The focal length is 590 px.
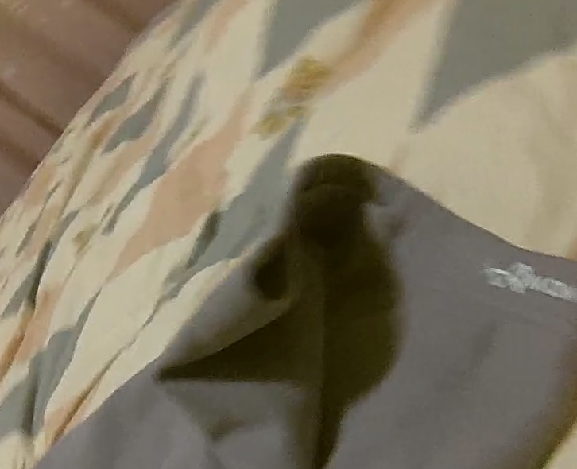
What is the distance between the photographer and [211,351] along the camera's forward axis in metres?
0.23

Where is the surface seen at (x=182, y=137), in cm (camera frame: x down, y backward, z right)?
(-10.7, -63.8, -11.2)

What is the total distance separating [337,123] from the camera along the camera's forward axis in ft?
1.36

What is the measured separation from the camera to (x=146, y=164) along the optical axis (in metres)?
0.71

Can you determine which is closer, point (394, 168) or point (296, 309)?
point (296, 309)

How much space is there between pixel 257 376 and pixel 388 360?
0.05 m

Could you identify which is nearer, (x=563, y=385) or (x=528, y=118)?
(x=563, y=385)

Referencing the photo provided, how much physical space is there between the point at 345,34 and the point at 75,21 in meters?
1.52

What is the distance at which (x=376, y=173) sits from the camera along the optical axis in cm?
30.6

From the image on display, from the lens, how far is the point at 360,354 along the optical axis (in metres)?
0.24

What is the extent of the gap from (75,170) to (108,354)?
573 millimetres

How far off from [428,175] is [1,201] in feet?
6.00

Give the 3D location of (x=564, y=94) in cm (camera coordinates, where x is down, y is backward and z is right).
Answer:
(-7.5, -27.2, 13.7)

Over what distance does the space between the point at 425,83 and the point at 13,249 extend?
0.92m

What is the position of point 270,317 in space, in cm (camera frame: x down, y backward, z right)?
(3.2, -23.3, -0.7)

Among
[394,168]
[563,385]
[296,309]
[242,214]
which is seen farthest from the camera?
[242,214]

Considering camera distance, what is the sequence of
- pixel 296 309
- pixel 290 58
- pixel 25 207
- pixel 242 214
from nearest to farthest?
pixel 296 309 → pixel 242 214 → pixel 290 58 → pixel 25 207

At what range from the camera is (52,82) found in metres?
1.78

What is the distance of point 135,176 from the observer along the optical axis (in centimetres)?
72.5

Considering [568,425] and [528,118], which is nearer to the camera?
[568,425]

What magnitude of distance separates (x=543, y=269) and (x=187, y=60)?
2.096 feet

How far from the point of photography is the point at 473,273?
212mm

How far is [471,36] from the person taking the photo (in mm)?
347
